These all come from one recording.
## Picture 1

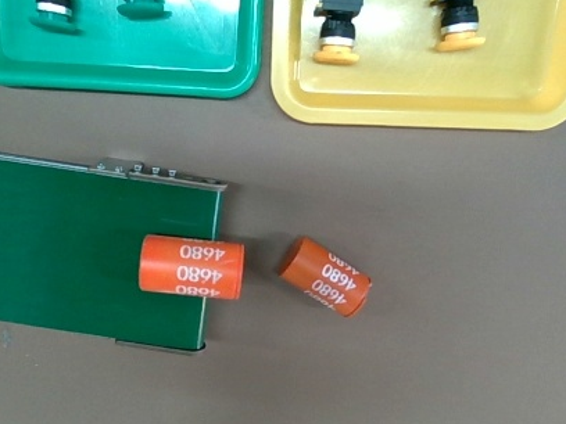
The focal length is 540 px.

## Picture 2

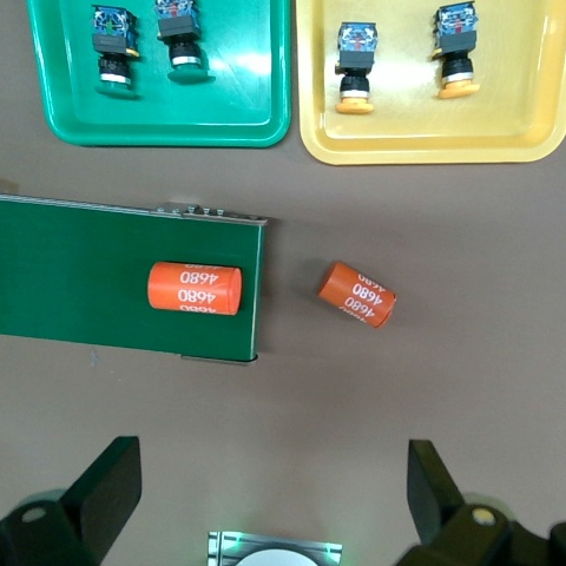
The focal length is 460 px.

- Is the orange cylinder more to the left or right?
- left
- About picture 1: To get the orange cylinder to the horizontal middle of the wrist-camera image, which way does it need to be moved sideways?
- right
